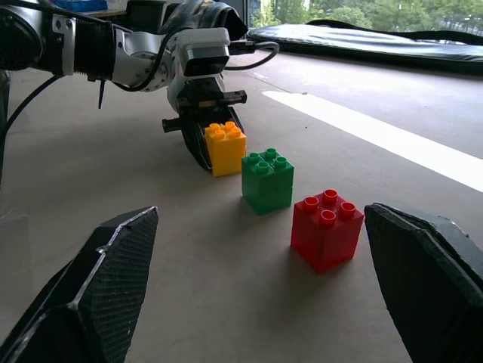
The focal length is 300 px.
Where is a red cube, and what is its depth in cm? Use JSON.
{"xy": [326, 229], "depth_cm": 17.1}
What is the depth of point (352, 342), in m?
0.14
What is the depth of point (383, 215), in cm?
8.7
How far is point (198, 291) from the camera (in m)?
0.18
